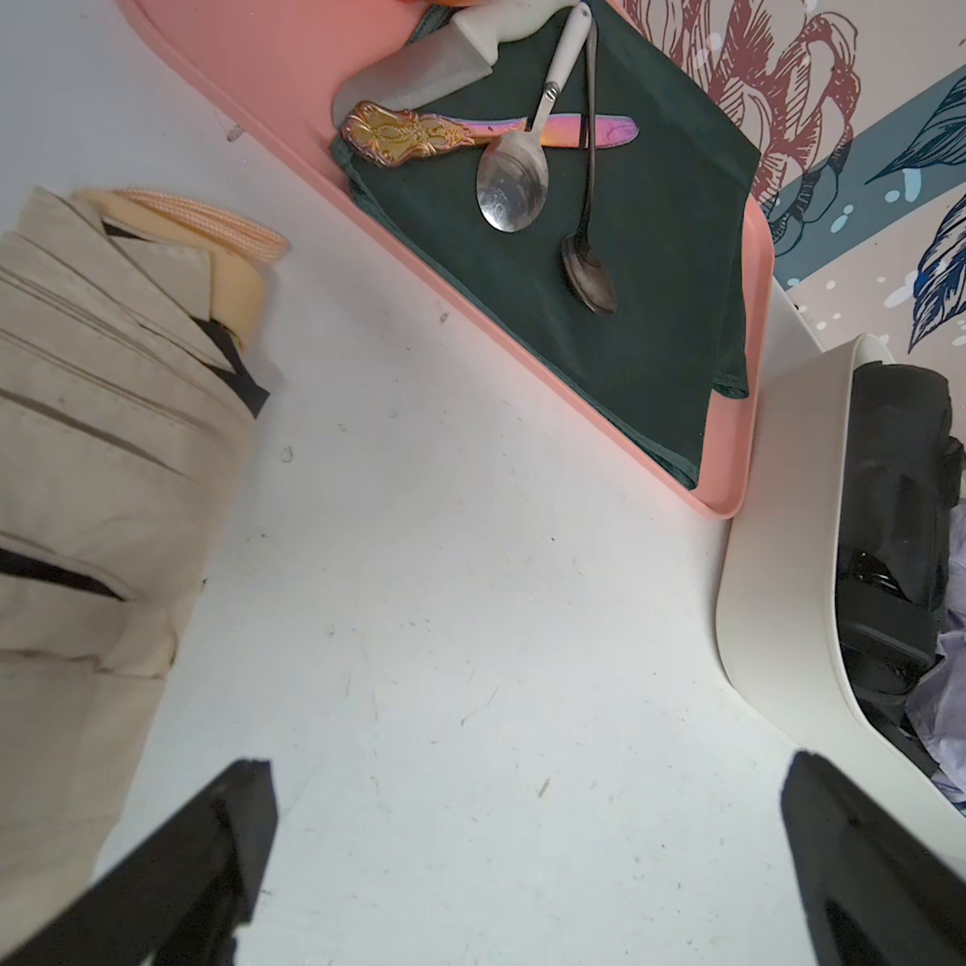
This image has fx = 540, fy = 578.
Aiming the end effector at the pink tray at 269,55 requires, in the camera image, a move up.
The lateral offset of the pink tray at 269,55 from the gripper fingertips is 4 inches to the left.
Along the tool axis, the pink tray at 269,55 sits beyond the tool tip by 8 inches.
